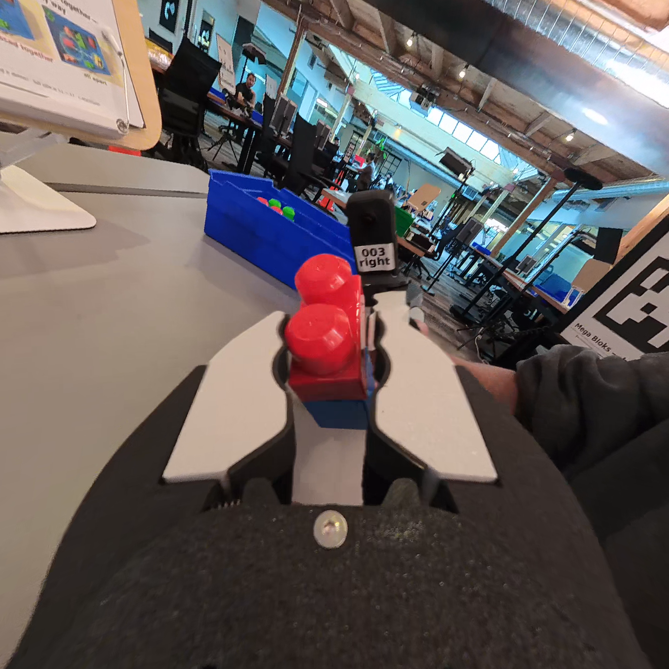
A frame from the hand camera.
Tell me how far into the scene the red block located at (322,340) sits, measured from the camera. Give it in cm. ~10.6 centimeters
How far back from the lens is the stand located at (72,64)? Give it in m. ~0.259 meters
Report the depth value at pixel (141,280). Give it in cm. ~32.4 centimeters
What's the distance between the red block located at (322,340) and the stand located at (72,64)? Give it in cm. ~37.8 centimeters
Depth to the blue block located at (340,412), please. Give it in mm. ~140 millimeters
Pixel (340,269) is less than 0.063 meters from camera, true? nope
